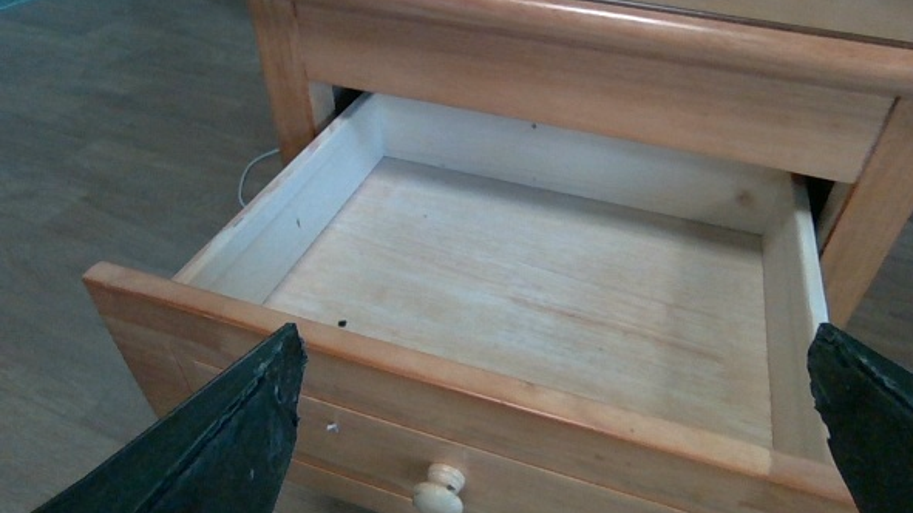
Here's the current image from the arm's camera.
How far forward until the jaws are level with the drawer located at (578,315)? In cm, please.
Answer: 24.6 centimetres
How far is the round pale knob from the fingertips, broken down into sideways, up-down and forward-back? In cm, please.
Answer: left: 3.5 centimetres, down: 18.0 centimetres, forward: 9.2 centimetres
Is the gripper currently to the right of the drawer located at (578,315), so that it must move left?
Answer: no
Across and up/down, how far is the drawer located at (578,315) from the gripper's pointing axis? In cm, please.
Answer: right: 4.7 centimetres, down: 20.7 centimetres
